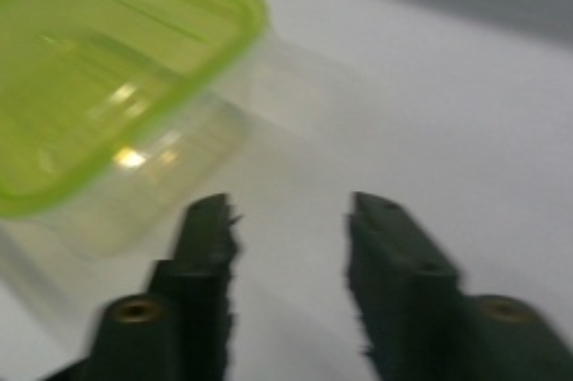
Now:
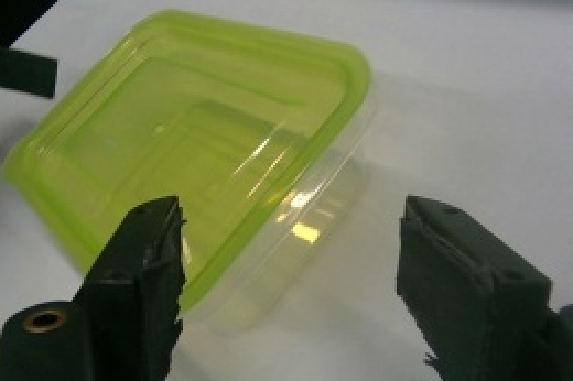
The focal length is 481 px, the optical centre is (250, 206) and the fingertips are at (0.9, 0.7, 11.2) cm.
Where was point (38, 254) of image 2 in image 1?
out of view
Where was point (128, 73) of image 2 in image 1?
out of view
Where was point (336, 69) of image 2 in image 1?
[236, 11]
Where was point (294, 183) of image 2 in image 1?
[167, 116]
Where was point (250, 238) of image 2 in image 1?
[113, 160]
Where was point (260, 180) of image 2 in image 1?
[132, 109]
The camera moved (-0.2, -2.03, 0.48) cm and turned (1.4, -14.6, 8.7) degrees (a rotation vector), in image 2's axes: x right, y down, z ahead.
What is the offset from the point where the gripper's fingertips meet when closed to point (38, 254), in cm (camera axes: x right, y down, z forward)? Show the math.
Same point in image 1: out of view, so can't triangulate
Estimated depth: about 26.0 cm
Right of the camera = (x - centre x) * depth / focal length = (38 - 250) * 26.0 / 481 = -11.5 cm
Down from the camera = (y - centre y) * depth / focal length = (254 - 206) * 26.0 / 481 = 2.6 cm
From the fingertips = (right, down, depth) - fingertips = (-11.5, 2.6, 26.0) - (0.9, 0.7, 11.2) = (-12.4, 1.9, 14.8) cm
If I closed now, would that point be between the fingertips? no
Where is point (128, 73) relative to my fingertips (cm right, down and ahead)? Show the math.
Same point in image 1: out of view, so can't triangulate
Estimated depth: about 22.7 cm
Right of the camera = (x - centre x) * depth / focal length = (128 - 250) * 22.7 / 481 = -5.8 cm
Down from the camera = (y - centre y) * depth / focal length = (73 - 206) * 22.7 / 481 = -6.3 cm
From the fingertips = (right, down, depth) - fingertips = (-5.8, -6.3, 22.7) - (0.9, 0.7, 11.2) = (-6.7, -7.0, 11.5) cm
If I closed now, would that point be between the fingertips? no
